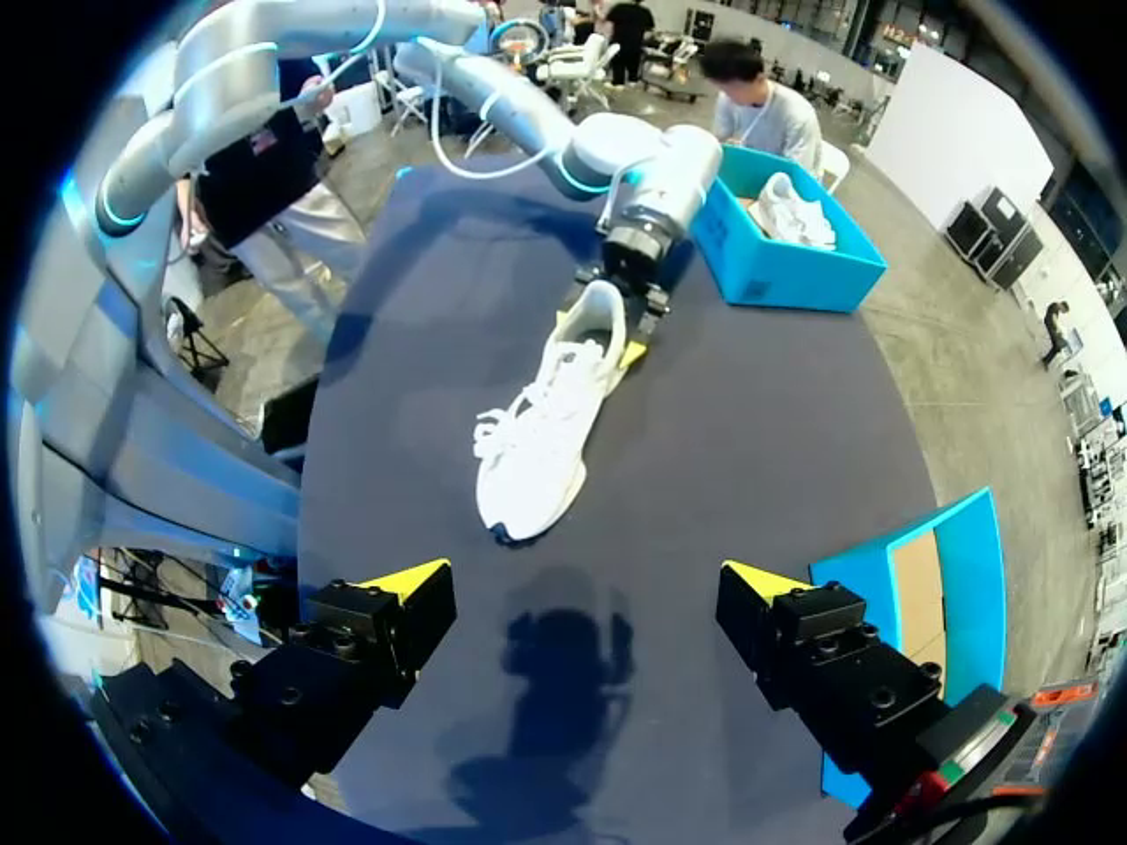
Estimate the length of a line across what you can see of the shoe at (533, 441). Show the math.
True size ≈ 29.3 cm
Edge pixels: (499, 540), (590, 284)
Size in pixels = √((590 - 499)² + (540 - 284)²) = 272 px
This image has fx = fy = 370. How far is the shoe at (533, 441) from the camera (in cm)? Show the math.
Depth = focal length × true size / size in pixels = 370 × 29.3 / 272 = 39.9 cm
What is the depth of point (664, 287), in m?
0.546
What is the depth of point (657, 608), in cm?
36.4
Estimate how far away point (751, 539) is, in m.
0.398
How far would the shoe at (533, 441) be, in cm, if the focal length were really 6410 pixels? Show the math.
Depth = focal length × true size / size in pixels = 6410 × 29.3 / 272 = 690.5 cm
